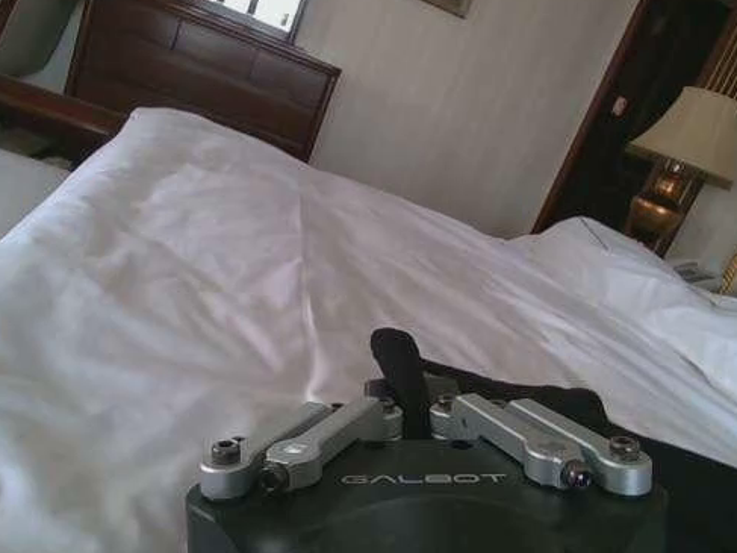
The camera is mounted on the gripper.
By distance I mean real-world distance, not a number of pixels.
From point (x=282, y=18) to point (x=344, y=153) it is 3 ft.
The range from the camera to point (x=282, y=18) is 10 ft.
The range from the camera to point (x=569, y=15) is 11 ft.
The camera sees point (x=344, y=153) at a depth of 11 ft.
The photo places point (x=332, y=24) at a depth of 11 ft.
